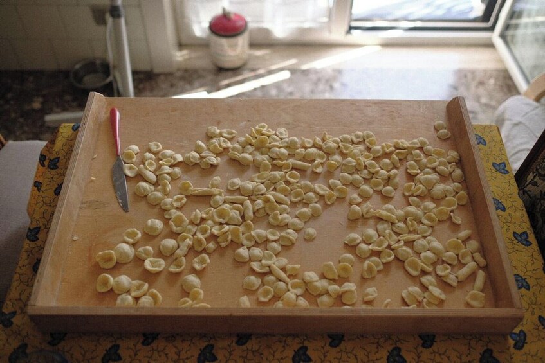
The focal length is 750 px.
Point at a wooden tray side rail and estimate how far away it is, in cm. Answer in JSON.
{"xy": [277, 318], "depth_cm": 101.8}
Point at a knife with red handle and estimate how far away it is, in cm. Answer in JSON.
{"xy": [119, 164], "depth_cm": 120.0}
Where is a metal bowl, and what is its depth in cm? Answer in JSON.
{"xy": [91, 74], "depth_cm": 202.5}
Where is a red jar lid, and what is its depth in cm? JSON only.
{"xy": [228, 24], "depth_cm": 197.6}
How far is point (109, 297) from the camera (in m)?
1.05
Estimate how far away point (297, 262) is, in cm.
109.9
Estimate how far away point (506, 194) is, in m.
1.22
